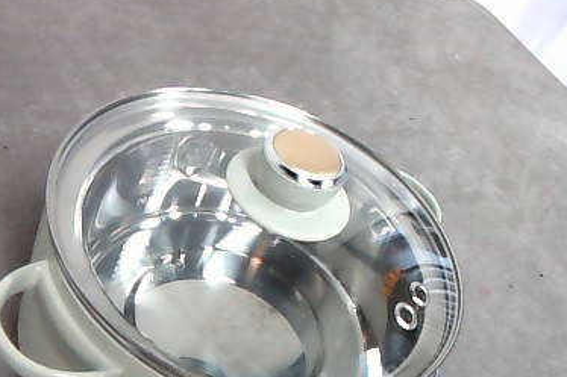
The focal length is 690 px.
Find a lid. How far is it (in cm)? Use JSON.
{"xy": [235, 239], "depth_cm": 48.7}
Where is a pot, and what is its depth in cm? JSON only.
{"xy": [238, 274], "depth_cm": 50.3}
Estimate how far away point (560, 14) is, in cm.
128.5
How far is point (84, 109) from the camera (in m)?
0.591
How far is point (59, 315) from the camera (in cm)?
31.8
